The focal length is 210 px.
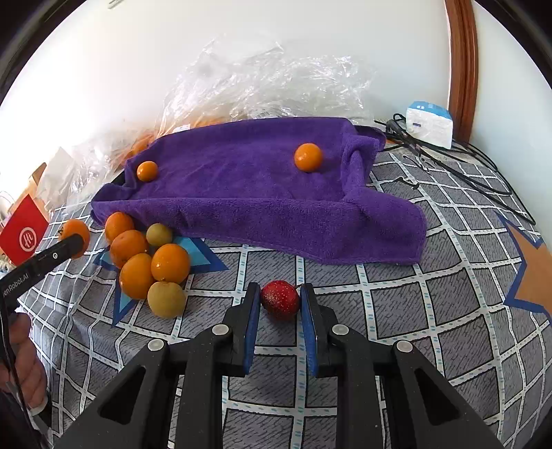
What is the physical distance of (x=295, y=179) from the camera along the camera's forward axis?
0.212m

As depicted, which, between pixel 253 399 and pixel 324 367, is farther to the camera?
pixel 253 399

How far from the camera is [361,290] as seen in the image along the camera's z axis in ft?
0.417

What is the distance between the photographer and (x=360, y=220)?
131mm

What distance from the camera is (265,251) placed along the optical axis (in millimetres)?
161

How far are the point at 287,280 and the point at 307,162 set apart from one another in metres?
0.126

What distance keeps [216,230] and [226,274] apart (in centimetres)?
3.8

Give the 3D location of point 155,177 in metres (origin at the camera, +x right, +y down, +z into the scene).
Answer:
(-0.185, -0.087, 0.269)

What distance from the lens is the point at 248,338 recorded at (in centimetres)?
7.4

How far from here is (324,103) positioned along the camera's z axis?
13.09 inches

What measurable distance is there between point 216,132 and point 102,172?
0.255m

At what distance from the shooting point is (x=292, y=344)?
0.111 meters

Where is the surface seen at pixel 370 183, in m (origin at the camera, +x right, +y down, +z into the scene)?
(0.095, -0.054, 0.205)

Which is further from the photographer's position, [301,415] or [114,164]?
[114,164]

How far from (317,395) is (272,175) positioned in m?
0.202

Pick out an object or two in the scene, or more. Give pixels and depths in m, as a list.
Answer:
- small red fruit (279,299): 0.108 m
- purple towel (262,193): 0.203 m

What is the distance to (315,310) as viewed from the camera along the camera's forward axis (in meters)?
0.088

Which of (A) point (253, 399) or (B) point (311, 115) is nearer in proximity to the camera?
(A) point (253, 399)
